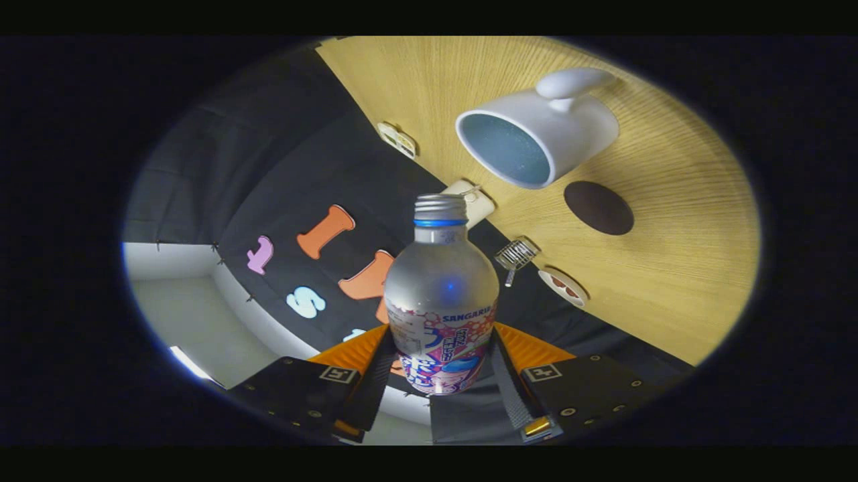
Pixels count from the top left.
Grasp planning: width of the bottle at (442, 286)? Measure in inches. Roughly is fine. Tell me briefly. For the bottle at (442, 286), the width is 2in.
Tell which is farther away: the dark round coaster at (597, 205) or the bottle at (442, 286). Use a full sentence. As for the dark round coaster at (597, 205) and the bottle at (442, 286), the farther away is the dark round coaster.
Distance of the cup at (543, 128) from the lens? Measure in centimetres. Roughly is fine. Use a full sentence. The z-distance from the camera to the cup at (543, 128) is 8cm.
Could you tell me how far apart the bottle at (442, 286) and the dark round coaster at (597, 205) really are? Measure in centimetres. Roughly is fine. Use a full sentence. The straight-line distance between the bottle at (442, 286) and the dark round coaster at (597, 205) is 23cm.
